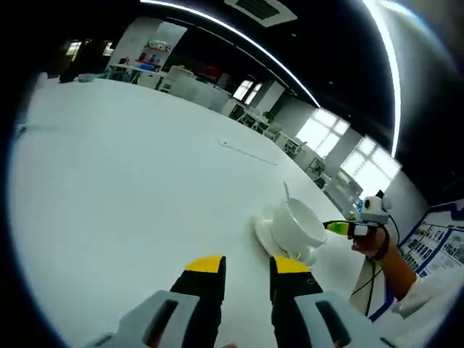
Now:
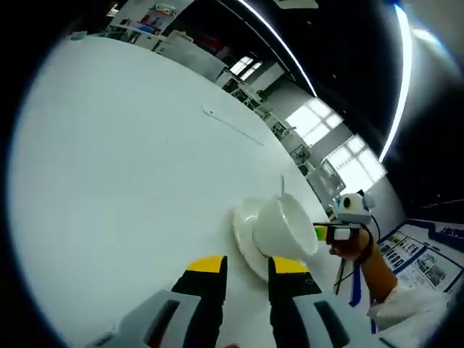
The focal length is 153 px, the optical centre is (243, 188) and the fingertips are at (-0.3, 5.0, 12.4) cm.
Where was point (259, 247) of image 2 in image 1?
[278, 244]
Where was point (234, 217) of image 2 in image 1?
[255, 223]
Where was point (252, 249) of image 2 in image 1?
[272, 245]
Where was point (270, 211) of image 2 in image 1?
[280, 212]
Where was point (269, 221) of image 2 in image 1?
[281, 221]
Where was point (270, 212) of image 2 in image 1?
[280, 214]
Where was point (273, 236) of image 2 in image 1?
[288, 234]
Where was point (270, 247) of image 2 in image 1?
[288, 244]
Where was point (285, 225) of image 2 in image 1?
[295, 223]
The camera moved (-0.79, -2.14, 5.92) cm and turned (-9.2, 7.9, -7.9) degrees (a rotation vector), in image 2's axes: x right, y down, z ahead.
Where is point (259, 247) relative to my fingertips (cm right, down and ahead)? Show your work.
In image 1: (278, 244)
Lens distortion: small
Corrected for the turn = (278, 244) rotated by (9.2, -7.9, 7.9) degrees = (249, 219)
Disparity in y = 219 − 247 = -28 px
Pixels from centre = 219 − 188 = 31 px
Depth = (focal length × move down − pixels from centre × move ahead) / disparity = (153 × (-2.14) − 31 × 5.92) / (-28) = (-327.42 − 183.52) / (-28) = -510.94 / (-28) = 18.2 cm
Right of the camera ≈ 2.0 cm
Down from the camera ≈ 7.4 cm
Offset = (right, down, depth) − fingertips = (2.0, 7.4, 18.2) − (-0.3, 5.0, 12.4) = (2.3, 2.4, 5.8) cm
Between the fingers? no
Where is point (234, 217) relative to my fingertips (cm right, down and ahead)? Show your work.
In image 1: (255, 223)
Lens distortion: small
Corrected for the turn = (255, 223) rotated by (9.2, -7.9, 7.9) degrees = (231, 198)
Disparity in y = 198 − 217 = -19 px
Pixels from centre = 198 − 188 = 10 px
Depth = (focal length × move down − pixels from centre × move ahead) / disparity = (153 × (-2.14) − 10 × 5.92) / (-19) = (-327.42 − 59.2) / (-19) = -386.62 / (-19) = 20.3 cm
Right of the camera = (x − centre x) × depth / focal length = (234 − 243) × 20.3 / 153 = -1.2 cm
Down from the camera = (y − centre y) × depth / focal length = (217 − 188) × 20.3 / 153 = 3.8 cm
Offset = (right, down, depth) − fingertips = (-1.2, 3.8, 20.3) − (-0.3, 5.0, 12.4) = (-0.9, -1.2, 7.9) cm
Between the fingers? no
